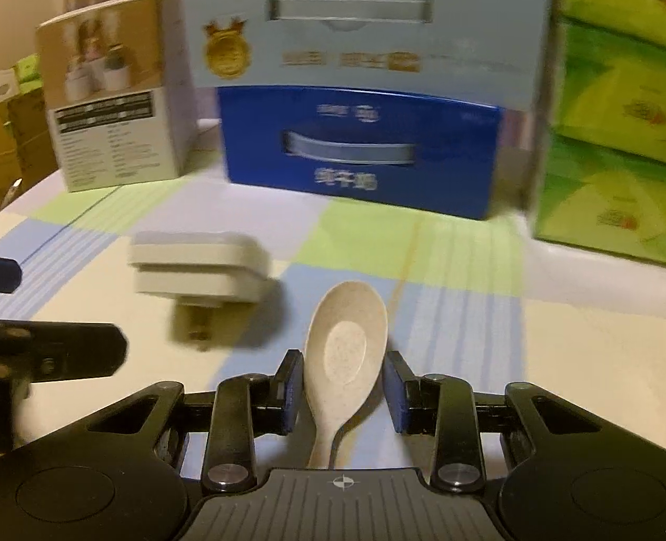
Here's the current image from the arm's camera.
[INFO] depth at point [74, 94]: 27 cm
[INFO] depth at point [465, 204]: 28 cm
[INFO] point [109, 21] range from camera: 24 cm
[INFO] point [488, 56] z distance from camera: 21 cm
